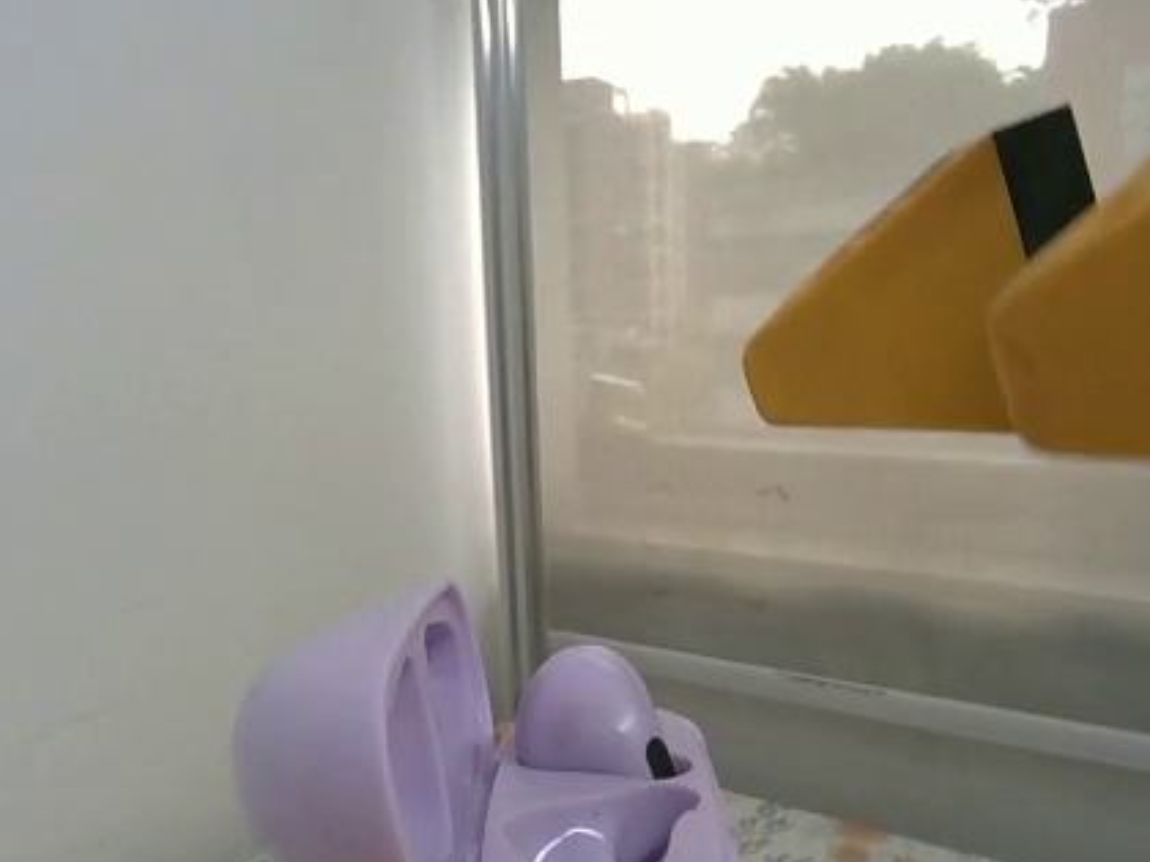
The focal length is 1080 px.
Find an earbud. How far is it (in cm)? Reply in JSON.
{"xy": [587, 718], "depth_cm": 10.0}
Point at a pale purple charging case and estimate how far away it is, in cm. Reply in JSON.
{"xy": [387, 803], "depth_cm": 7.5}
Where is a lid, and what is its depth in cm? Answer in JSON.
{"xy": [362, 740], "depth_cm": 7.6}
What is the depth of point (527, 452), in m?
0.946
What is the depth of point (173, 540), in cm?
72.2
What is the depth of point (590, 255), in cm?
92.6
